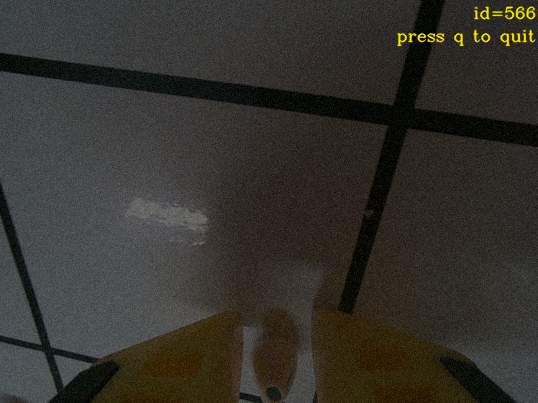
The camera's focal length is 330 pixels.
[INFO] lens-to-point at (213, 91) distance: 69 millimetres
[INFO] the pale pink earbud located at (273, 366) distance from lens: 87 millimetres
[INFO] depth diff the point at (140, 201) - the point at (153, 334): -23 millimetres
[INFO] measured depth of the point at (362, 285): 84 millimetres
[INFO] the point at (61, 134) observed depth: 80 millimetres
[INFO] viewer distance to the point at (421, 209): 72 millimetres
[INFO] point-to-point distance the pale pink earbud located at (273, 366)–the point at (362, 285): 32 millimetres
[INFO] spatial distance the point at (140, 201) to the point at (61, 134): 24 millimetres
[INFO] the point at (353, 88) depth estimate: 64 millimetres
